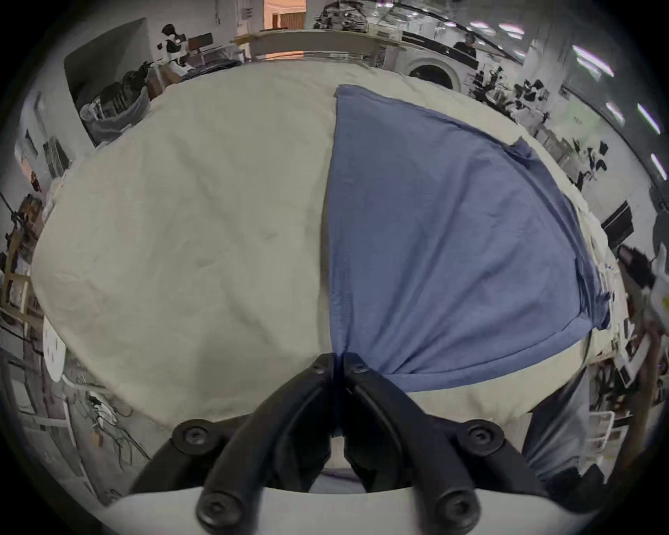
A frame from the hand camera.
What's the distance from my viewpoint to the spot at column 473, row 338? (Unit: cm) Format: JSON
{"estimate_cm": 16.4}
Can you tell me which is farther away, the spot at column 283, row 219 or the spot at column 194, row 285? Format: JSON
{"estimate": "spot at column 283, row 219"}
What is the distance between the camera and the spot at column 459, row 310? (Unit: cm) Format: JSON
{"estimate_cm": 16.8}
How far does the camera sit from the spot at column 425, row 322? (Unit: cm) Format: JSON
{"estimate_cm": 15.9}
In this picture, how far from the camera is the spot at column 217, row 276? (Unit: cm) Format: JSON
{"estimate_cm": 12.2}
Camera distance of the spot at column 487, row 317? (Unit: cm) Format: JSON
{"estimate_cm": 16.9}
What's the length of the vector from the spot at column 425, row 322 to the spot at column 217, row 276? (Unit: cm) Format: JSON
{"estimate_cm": 17.0}
